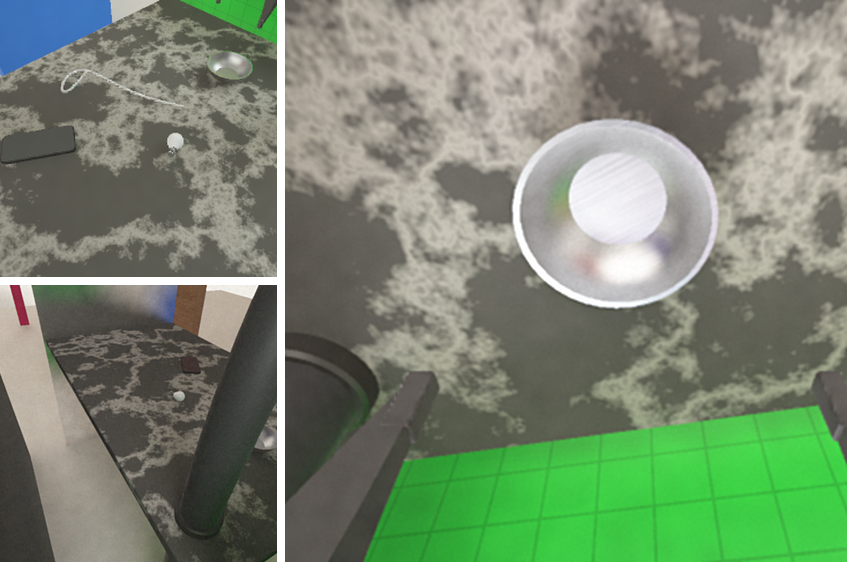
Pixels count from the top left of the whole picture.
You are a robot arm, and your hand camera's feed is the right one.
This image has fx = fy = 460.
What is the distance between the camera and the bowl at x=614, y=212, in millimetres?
Approx. 266 millimetres
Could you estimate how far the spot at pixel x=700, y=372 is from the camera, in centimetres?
Approx. 33.2 centimetres
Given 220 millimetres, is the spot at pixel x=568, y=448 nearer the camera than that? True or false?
False
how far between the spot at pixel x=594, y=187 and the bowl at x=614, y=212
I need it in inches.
Approx. 0.8 inches
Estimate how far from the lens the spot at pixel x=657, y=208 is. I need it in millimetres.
Approx. 260 millimetres
